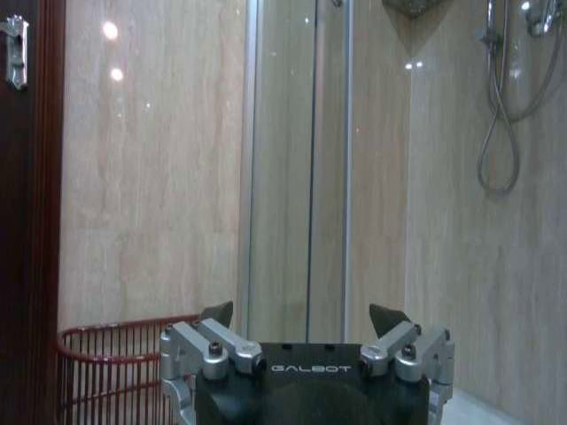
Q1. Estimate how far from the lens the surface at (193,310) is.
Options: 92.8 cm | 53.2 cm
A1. 92.8 cm

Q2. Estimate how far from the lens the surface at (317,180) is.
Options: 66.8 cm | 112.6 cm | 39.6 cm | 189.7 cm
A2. 66.8 cm

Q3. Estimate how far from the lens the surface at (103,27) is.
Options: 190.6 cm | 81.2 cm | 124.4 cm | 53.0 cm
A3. 81.2 cm

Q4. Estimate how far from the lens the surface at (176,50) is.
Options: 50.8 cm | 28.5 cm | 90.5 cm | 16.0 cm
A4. 90.5 cm

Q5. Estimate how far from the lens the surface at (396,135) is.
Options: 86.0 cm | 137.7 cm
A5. 137.7 cm

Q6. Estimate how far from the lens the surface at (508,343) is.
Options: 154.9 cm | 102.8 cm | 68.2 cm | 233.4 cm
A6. 102.8 cm

